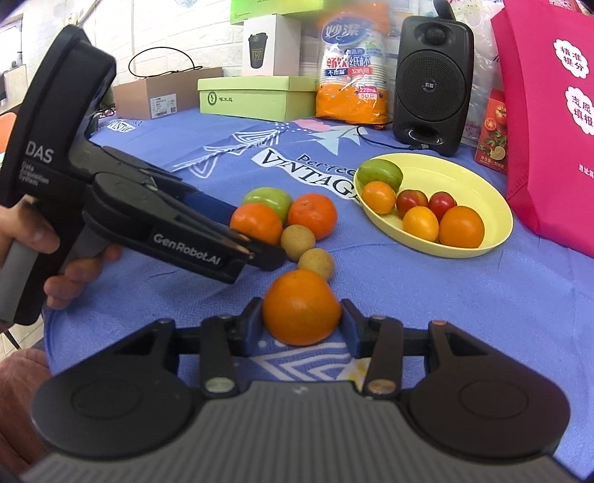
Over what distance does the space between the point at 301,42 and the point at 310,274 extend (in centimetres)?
62.3

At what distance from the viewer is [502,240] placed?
0.658ft

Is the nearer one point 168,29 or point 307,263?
point 307,263

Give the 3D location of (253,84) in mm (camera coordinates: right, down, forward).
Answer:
(-91, -305, 482)

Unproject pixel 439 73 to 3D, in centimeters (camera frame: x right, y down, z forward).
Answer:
(21.1, -24.9, 32.3)

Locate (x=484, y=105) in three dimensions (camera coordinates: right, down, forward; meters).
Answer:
(0.357, -0.256, 0.398)

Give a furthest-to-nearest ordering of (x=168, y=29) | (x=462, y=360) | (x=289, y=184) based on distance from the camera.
1. (x=168, y=29)
2. (x=289, y=184)
3. (x=462, y=360)

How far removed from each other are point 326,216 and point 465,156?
32.6 cm

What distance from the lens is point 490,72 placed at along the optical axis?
350 millimetres

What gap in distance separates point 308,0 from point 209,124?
12.83 inches

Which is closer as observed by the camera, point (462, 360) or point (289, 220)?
point (462, 360)

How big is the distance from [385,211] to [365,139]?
0.205 metres

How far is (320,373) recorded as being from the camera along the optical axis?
0.128 metres

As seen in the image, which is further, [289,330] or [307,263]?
[307,263]

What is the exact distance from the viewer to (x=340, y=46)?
1.410 ft

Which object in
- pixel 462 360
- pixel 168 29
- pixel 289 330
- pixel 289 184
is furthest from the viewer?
pixel 168 29

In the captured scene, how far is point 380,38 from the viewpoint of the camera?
1.348 feet

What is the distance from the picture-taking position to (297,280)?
12.6cm

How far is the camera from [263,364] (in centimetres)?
13.0

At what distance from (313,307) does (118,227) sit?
0.298 ft

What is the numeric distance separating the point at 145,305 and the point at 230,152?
0.269 metres

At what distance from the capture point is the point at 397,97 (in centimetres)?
39.3

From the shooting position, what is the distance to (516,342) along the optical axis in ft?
0.442
